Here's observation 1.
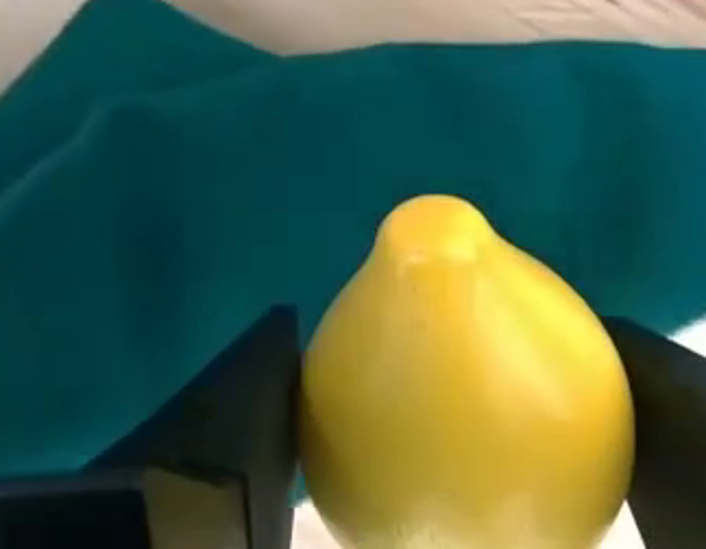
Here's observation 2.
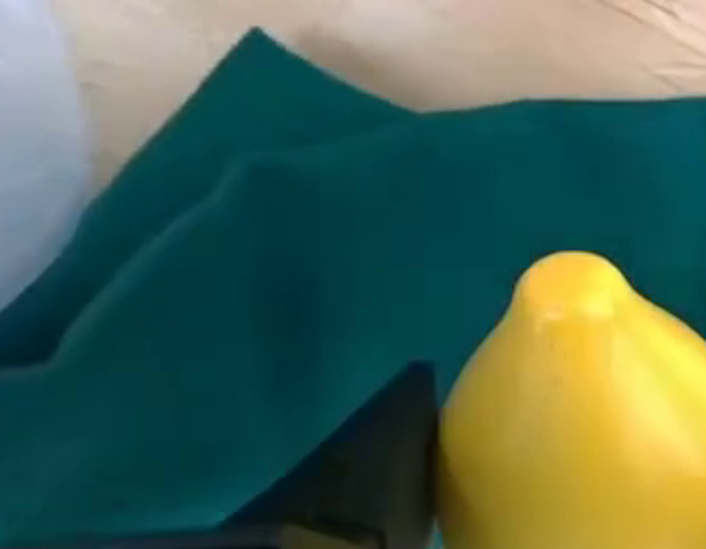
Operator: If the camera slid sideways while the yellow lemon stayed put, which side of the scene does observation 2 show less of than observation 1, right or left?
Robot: Right
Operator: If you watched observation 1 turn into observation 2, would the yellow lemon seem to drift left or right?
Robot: Right
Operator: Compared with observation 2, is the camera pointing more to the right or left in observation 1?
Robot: Right
